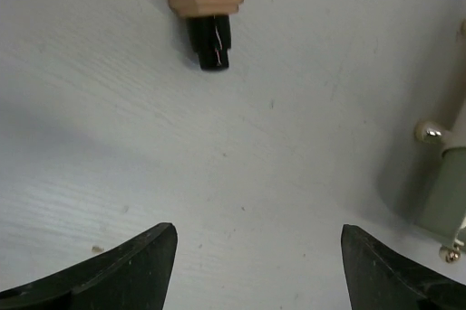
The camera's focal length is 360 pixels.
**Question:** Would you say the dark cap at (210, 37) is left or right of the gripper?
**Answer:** left

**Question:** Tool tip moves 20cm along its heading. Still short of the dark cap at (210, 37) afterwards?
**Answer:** No.

